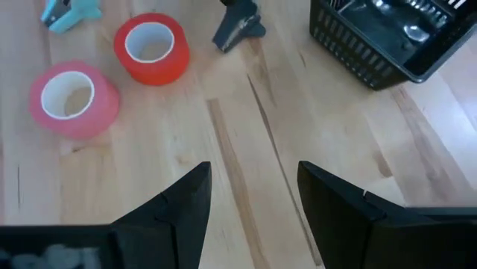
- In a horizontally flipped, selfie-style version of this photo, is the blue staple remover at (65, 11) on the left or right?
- right
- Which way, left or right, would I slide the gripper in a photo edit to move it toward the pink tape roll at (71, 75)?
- left
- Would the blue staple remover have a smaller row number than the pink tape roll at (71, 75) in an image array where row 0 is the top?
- yes
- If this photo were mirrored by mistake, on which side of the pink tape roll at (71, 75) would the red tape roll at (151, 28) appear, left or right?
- left
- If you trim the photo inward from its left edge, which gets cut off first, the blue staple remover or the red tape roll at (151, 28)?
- the blue staple remover
